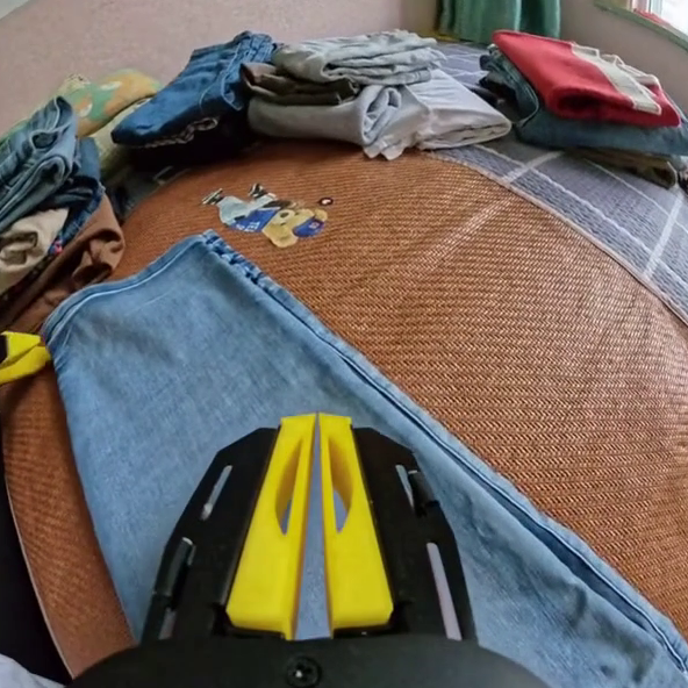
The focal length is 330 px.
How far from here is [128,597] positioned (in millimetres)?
158

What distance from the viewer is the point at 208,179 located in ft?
1.575

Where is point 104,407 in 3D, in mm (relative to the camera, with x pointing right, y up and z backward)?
(-219, -46, -247)

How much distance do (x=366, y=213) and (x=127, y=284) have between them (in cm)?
27.9

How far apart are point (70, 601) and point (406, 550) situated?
0.335 meters

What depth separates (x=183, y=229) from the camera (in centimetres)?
41.0

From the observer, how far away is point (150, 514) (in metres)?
0.194

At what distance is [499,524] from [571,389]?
140mm

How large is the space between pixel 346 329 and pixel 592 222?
0.357m

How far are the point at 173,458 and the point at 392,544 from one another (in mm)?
211

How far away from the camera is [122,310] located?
0.297 m

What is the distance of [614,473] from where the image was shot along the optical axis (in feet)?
0.652

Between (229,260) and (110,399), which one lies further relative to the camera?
(229,260)

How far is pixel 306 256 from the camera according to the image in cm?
34.8

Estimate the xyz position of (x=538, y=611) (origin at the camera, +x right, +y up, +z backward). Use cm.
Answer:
(13.2, -16.1, -14.0)

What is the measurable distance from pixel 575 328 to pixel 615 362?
5.0 cm

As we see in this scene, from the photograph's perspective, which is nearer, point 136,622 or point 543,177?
point 136,622

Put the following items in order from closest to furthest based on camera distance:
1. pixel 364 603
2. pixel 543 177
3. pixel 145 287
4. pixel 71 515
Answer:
pixel 364 603 < pixel 71 515 < pixel 145 287 < pixel 543 177

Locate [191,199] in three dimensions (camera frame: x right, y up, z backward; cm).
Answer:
(-22.3, 22.9, -45.3)

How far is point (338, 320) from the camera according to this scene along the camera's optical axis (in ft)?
0.974

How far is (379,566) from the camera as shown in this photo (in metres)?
0.060

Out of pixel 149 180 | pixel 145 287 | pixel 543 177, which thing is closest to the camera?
pixel 145 287
